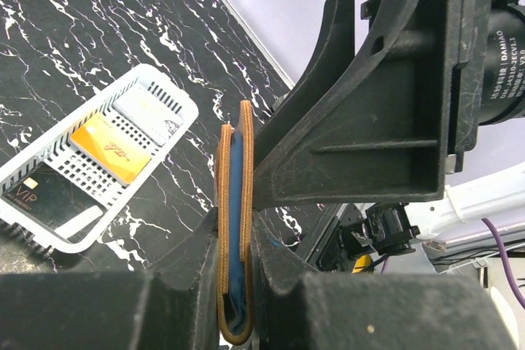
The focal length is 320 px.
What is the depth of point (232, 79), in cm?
61.4
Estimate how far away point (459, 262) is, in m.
0.768
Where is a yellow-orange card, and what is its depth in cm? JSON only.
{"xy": [102, 141], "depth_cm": 38.0}
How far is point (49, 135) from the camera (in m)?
0.323
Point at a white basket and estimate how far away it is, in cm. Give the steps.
Position in the image: (50, 149)
Edge pixels: (59, 122), (132, 195)
Span in the image = √((132 − 59)² + (195 − 122)²) = 103 px
Real span ≈ 10.9 cm
Distance from the camera = focal length × real span / span in the image = 320 × 10.9 / 103 = 33.9 cm
